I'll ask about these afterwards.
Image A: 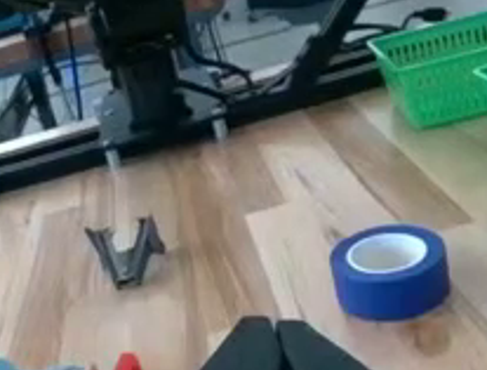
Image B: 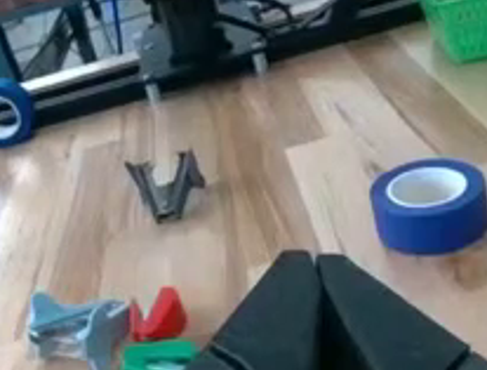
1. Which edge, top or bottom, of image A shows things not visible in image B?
Top.
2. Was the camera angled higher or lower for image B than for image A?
Lower.
